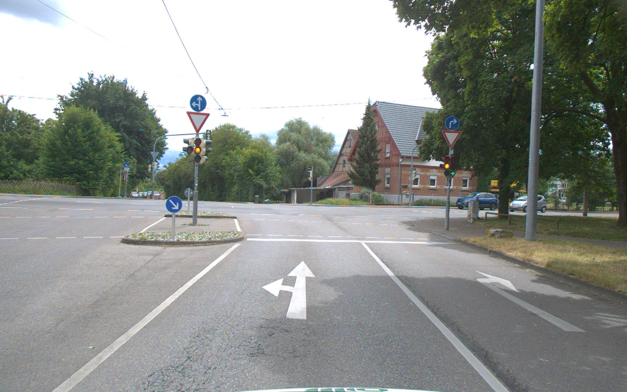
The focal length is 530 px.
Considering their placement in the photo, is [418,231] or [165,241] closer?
[165,241]

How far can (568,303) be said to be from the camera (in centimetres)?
778

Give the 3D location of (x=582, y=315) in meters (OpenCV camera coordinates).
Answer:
(3.49, 1.54, 6.99)

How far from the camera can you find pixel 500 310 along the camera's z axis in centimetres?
706

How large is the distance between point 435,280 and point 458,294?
1350 millimetres

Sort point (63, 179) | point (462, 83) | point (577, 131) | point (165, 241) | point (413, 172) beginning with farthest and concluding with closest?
point (413, 172)
point (63, 179)
point (577, 131)
point (462, 83)
point (165, 241)

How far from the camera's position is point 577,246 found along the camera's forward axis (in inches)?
566

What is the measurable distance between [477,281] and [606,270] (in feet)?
8.34

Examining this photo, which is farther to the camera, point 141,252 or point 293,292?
point 141,252

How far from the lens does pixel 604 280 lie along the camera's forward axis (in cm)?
909

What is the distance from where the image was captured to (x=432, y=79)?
27680 millimetres

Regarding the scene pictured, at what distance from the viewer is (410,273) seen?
396 inches

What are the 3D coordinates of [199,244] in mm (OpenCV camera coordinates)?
(-2987, 1221, 13185)

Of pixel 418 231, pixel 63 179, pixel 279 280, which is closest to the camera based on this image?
pixel 279 280

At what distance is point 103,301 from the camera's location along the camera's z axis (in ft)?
22.6

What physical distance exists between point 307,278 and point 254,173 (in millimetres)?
58332

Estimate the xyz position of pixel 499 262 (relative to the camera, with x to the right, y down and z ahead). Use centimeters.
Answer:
(429, 158, 1250)

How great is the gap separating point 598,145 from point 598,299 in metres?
24.1

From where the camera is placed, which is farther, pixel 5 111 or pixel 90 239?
pixel 5 111

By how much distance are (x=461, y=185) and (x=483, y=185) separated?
2228 mm

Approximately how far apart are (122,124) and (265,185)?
1838 centimetres

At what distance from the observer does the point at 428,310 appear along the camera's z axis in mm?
6945

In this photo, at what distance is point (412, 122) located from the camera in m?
57.3
